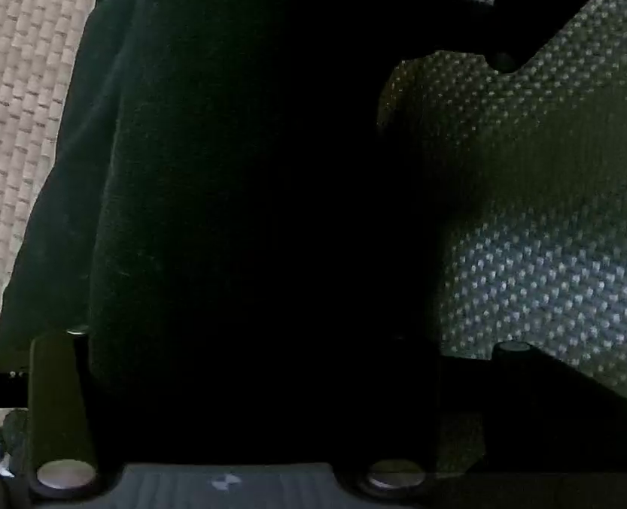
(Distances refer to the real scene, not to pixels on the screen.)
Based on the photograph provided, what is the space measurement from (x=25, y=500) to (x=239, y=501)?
2.5 cm

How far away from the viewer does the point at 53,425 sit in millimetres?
70

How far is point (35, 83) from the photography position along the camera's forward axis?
0.38m

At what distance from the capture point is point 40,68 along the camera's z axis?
0.37 m

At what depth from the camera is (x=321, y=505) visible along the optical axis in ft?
0.19

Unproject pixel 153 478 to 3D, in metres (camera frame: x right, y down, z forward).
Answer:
(-0.018, 0.027, 0.061)

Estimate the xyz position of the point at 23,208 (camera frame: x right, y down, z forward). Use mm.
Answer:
(-221, -32, 395)

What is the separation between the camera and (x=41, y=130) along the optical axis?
1.263 ft

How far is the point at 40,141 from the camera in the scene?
387 mm

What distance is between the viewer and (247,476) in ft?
0.21

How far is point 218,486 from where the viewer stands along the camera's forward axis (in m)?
0.06

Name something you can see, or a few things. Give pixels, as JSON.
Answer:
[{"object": "black garment", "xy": [242, 93]}]
